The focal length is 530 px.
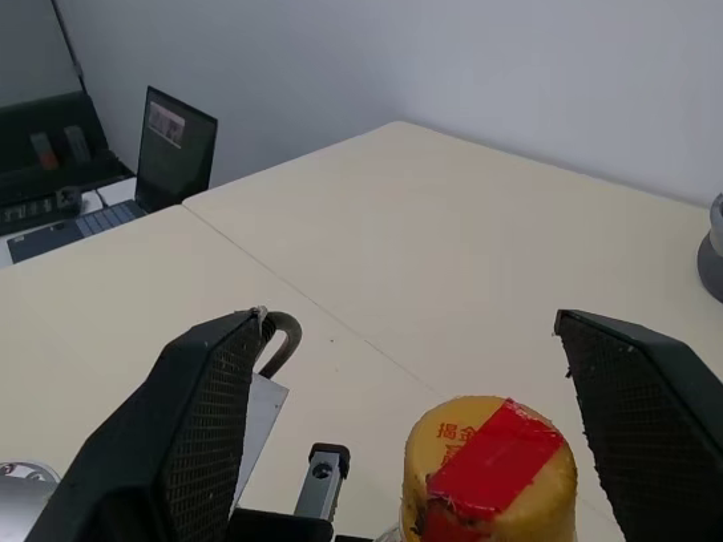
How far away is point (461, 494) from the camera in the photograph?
0.073m

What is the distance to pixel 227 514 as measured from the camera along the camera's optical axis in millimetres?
79

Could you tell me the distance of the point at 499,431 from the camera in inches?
3.21

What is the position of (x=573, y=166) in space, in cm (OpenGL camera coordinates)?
(26.7, 13.0, -65.4)

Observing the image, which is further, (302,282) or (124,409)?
(302,282)

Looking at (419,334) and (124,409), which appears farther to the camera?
(419,334)

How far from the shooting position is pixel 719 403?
0.066 metres

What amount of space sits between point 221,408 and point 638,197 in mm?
599

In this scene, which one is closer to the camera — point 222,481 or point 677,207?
point 222,481

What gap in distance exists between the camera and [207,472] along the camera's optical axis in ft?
0.230

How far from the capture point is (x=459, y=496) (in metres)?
0.072

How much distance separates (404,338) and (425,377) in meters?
0.047

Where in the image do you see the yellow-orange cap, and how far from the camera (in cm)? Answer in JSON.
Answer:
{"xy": [488, 468], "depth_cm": 7.6}

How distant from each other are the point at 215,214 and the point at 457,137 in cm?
37.6

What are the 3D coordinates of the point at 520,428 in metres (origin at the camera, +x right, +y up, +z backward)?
(0.025, -0.025, -0.081)

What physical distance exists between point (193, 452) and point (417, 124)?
0.813 m

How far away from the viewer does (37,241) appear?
2.980ft

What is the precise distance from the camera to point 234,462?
8.3cm
